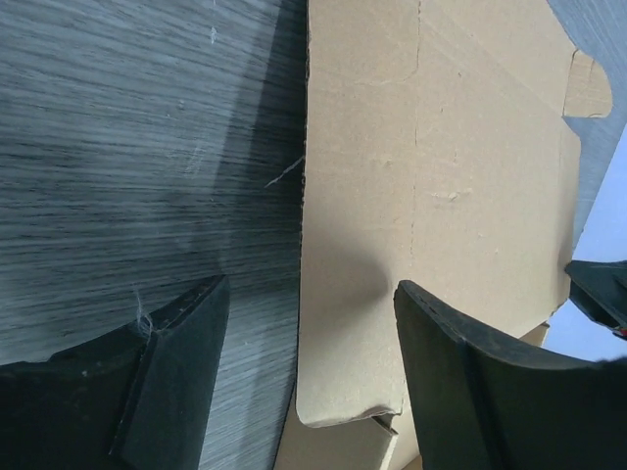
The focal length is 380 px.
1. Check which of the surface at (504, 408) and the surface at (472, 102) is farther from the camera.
surface at (472, 102)
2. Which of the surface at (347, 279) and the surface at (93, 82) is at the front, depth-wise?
surface at (93, 82)
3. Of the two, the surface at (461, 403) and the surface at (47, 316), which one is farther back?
surface at (47, 316)
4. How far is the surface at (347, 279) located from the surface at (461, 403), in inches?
2.5
